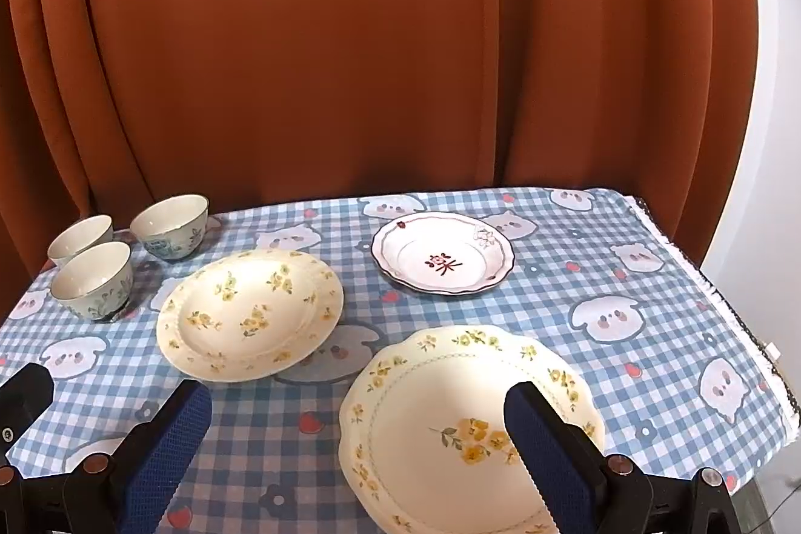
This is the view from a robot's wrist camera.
Q: How wide is the white plate @ (427, 251) from the gripper's point of view?
(A) 11.2 inches
(B) 29.7 inches
(C) 18.2 inches
(D) 6.8 inches
A: (D)
